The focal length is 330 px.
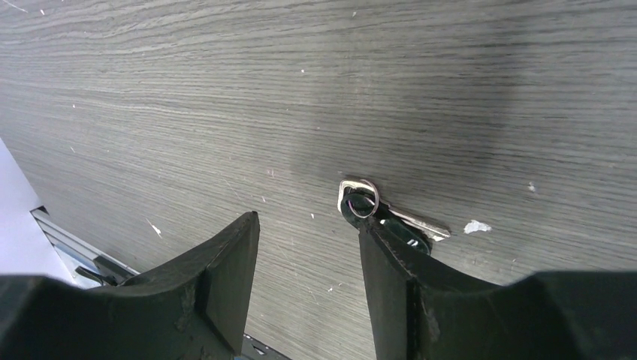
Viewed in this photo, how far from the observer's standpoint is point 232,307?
0.337 ft

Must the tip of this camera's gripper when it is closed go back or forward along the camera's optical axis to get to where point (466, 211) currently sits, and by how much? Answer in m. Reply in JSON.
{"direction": "back", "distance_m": 0.019}

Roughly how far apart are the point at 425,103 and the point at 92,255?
52.9 centimetres

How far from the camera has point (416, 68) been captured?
4.48 inches

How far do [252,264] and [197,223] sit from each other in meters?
0.138

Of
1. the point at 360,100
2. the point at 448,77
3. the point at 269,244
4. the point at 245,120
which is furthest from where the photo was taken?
the point at 269,244

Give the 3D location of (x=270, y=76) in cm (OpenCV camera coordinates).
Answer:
(-2.0, -4.9, 14.9)

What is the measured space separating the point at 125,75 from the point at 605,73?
0.787 feet

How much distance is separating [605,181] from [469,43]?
0.199ft

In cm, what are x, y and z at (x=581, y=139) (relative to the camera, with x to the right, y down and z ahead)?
(8.2, -1.4, 9.8)

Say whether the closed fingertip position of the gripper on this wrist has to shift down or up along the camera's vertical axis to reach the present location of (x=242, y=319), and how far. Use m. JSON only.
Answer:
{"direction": "down", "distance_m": 0.031}

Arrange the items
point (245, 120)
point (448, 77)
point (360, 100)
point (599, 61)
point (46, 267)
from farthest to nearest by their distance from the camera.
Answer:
point (46, 267) > point (245, 120) > point (360, 100) > point (448, 77) > point (599, 61)

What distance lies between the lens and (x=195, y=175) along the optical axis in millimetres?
223

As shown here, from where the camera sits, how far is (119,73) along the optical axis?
0.212m

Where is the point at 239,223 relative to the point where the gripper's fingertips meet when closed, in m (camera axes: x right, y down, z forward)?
(-0.028, -0.002, -0.016)

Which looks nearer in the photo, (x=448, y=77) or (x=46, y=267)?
(x=448, y=77)

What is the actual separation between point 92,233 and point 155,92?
32.6cm

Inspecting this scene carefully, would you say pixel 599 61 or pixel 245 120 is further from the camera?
pixel 245 120

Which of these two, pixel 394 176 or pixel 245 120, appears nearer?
pixel 394 176

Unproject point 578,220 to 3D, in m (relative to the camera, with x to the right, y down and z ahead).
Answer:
(0.090, 0.013, 0.110)

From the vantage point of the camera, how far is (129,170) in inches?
10.81

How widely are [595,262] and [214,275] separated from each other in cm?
12.9

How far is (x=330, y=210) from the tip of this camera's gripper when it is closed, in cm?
2.5

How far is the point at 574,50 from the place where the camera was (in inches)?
3.53

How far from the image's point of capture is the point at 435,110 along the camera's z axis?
11.7 cm

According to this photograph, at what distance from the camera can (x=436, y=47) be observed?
0.352 ft

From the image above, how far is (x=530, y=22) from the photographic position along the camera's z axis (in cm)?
9.2
